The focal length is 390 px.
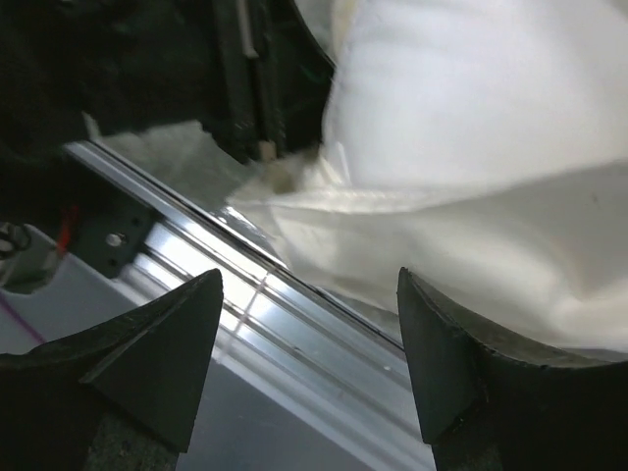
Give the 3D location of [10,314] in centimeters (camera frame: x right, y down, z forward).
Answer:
(-27.6, 7.2, 33.8)

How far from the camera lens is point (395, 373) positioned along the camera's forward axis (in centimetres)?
29.9

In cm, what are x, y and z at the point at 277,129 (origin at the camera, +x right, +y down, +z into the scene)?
(-2.2, -5.1, 18.7)

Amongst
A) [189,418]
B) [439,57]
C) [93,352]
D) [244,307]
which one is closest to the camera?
[93,352]

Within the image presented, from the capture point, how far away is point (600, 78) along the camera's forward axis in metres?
0.125

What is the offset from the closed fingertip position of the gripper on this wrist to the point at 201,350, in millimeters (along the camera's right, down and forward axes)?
(-35, 20, -22)

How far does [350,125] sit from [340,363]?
200 mm

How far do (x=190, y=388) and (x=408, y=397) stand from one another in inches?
8.89

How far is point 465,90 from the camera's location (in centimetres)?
14.1

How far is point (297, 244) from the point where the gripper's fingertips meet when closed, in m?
0.030

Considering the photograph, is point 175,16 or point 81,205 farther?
point 81,205

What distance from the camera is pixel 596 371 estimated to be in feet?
0.137

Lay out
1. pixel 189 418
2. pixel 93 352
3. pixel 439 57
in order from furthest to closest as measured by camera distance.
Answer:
1. pixel 439 57
2. pixel 189 418
3. pixel 93 352

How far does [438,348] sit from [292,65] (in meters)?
0.156

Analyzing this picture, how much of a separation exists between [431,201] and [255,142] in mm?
87

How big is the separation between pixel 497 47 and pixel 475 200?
56 mm

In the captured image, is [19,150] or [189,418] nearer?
[189,418]

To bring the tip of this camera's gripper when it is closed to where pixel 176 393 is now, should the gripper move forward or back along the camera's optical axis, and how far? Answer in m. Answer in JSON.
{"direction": "back", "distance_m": 0.043}

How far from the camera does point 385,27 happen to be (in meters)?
0.157

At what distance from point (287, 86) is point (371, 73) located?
4.8 centimetres

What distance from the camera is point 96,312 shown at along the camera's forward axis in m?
0.329

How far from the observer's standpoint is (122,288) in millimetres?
325

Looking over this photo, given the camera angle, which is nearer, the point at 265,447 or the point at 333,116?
the point at 333,116

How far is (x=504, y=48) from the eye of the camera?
0.443 ft

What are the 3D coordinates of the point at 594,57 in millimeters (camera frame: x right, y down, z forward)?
(89, -58, 125)

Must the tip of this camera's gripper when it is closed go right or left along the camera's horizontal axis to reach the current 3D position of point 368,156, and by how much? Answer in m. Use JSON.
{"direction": "right", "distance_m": 0.025}

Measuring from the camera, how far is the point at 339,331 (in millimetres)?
303
